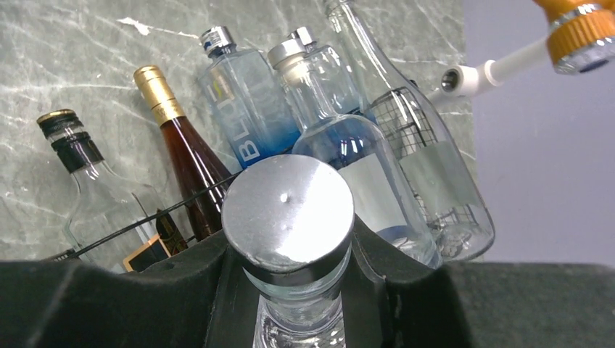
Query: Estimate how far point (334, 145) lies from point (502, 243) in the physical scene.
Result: 46.2 centimeters.
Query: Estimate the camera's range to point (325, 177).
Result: 8.8 centimeters.
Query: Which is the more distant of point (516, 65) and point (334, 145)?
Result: Point (516, 65).
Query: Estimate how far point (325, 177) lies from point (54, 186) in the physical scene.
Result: 34.6 centimeters.
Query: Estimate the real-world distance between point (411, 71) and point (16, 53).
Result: 53.6 centimeters.
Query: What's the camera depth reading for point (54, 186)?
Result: 31.2 centimeters.
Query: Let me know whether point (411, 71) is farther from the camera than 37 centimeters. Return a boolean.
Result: True
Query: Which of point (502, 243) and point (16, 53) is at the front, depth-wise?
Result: Point (16, 53).
